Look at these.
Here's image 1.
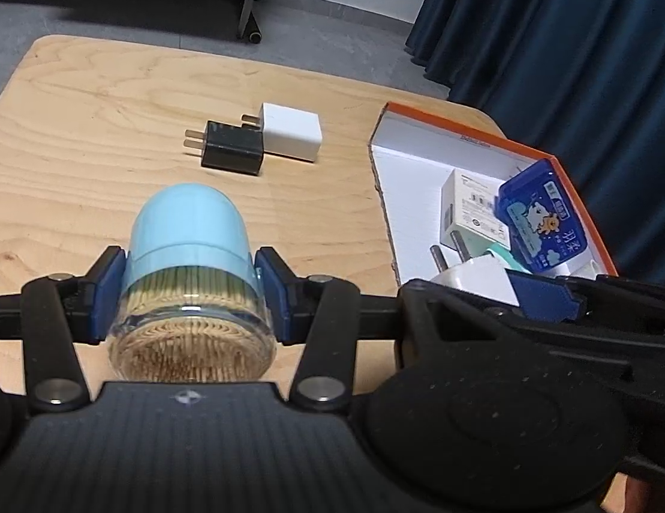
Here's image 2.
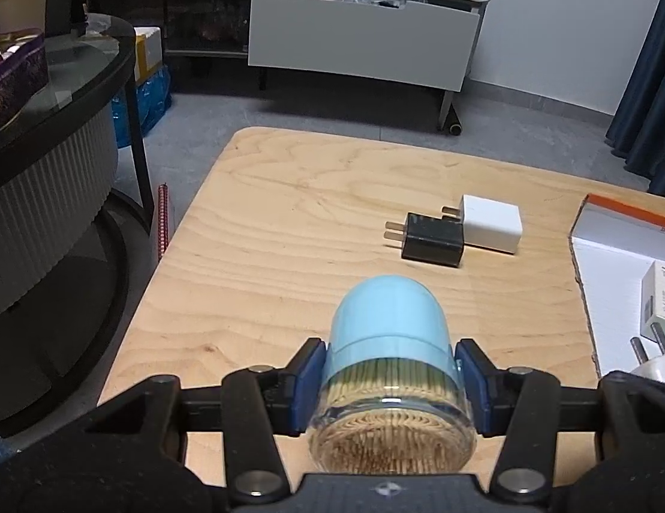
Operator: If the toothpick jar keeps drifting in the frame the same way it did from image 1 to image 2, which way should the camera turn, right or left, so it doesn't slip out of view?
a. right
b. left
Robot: a
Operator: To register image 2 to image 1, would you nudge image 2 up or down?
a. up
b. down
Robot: a
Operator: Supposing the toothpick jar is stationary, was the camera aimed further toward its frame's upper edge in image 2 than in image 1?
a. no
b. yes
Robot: b
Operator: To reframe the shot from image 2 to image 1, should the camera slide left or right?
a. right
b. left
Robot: a
